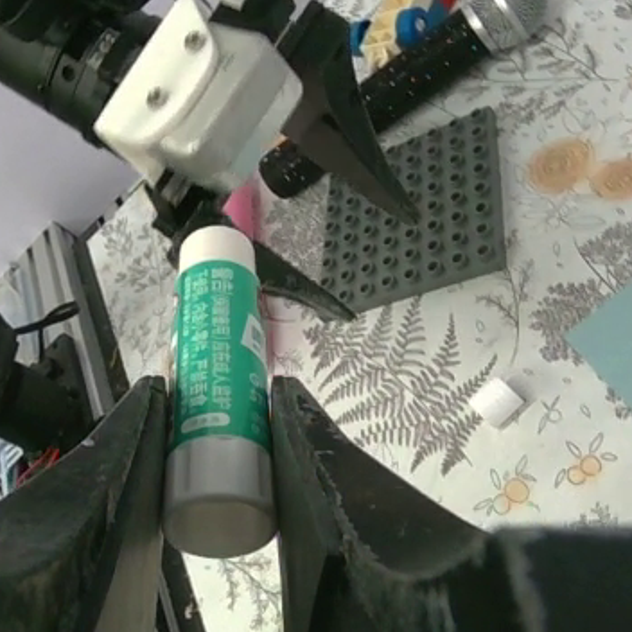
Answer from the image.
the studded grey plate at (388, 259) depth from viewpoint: 19.7 inches
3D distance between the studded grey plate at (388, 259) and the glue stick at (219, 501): 15.6 inches
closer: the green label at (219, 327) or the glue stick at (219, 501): the glue stick
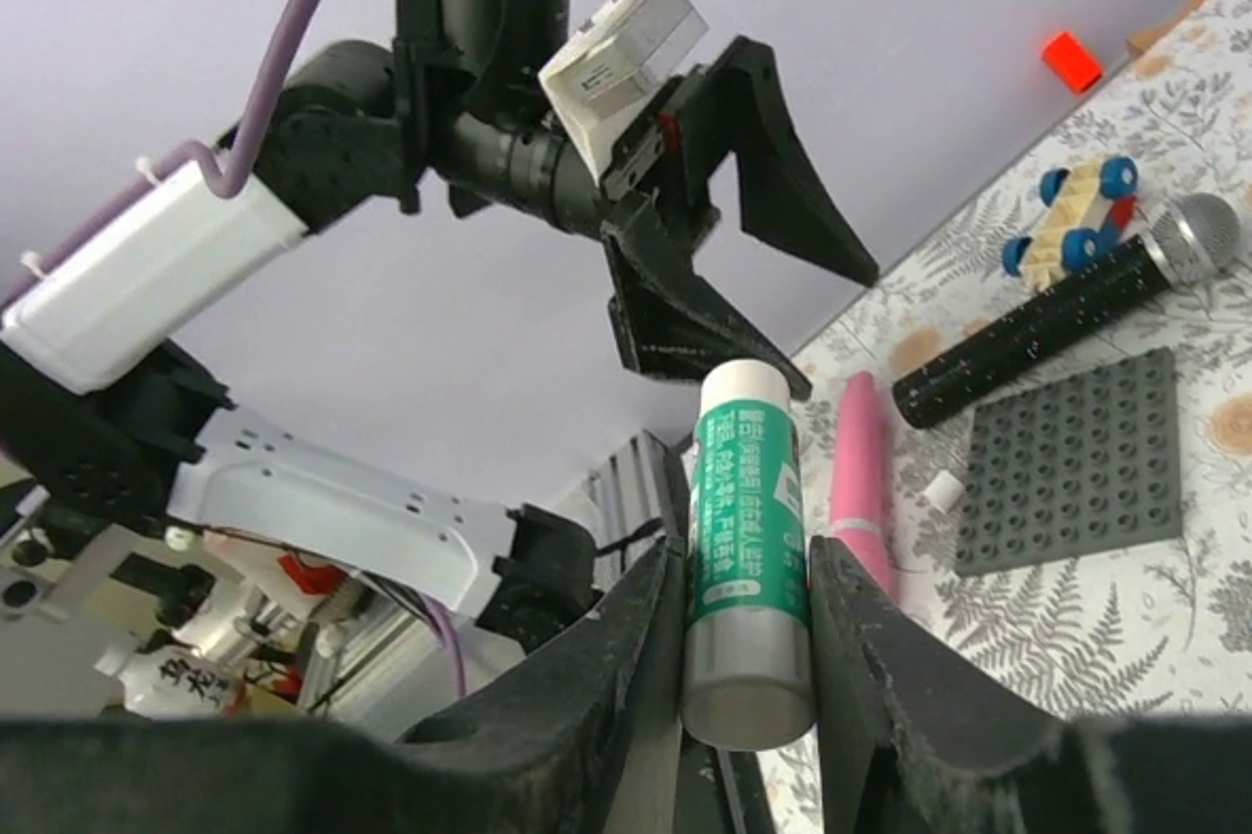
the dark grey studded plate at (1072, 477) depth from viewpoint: 20.2 inches
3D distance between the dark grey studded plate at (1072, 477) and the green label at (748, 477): 15.9 inches
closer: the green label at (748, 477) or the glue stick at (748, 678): the glue stick
